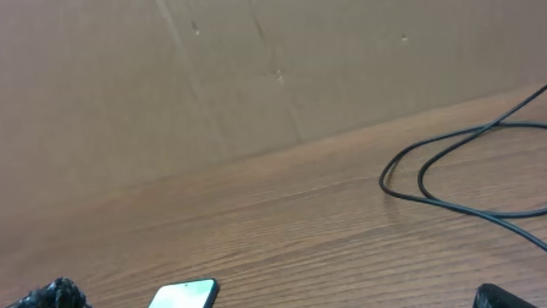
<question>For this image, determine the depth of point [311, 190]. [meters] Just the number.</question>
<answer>0.511</answer>
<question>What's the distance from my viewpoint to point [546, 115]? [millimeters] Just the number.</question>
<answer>455</answer>
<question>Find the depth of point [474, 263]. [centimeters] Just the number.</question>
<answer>31.2</answer>
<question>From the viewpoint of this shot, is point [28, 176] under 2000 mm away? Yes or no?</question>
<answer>Yes</answer>
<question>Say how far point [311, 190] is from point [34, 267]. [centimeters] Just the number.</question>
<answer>46.3</answer>
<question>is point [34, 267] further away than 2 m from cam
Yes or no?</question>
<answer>No</answer>
